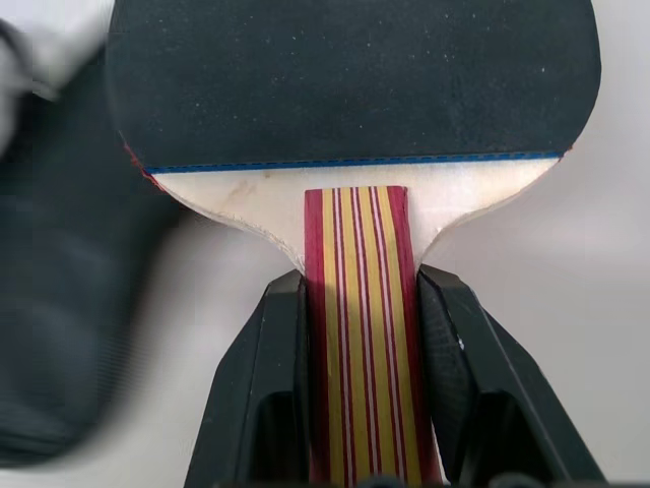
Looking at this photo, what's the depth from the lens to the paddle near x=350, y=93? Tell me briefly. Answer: It's about 4.0 inches away.
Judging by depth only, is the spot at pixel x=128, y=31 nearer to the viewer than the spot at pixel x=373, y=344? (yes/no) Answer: no
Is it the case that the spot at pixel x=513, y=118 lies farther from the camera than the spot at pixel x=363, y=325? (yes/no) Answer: yes
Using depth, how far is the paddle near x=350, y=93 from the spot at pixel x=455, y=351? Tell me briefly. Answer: It comes to 2.7 inches.
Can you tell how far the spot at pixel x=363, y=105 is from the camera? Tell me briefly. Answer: Close to 4.0 inches.
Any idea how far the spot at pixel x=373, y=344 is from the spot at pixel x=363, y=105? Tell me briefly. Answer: It comes to 2.4 inches.
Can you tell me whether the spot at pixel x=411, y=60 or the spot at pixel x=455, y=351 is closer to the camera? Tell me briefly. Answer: The nearer one is the spot at pixel x=455, y=351.
